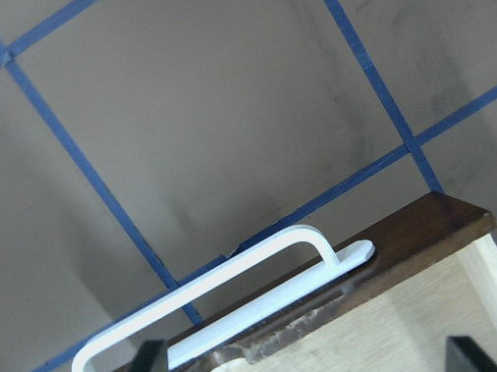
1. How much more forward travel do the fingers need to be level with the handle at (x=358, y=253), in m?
0.094 meters more.
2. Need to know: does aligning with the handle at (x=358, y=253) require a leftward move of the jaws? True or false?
false
